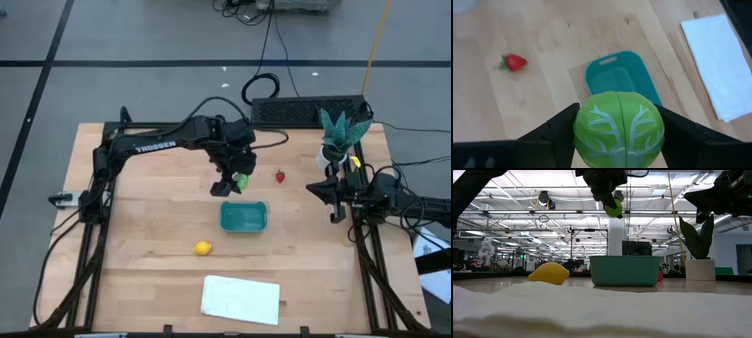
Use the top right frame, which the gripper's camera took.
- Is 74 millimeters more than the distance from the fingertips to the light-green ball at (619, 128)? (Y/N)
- Y
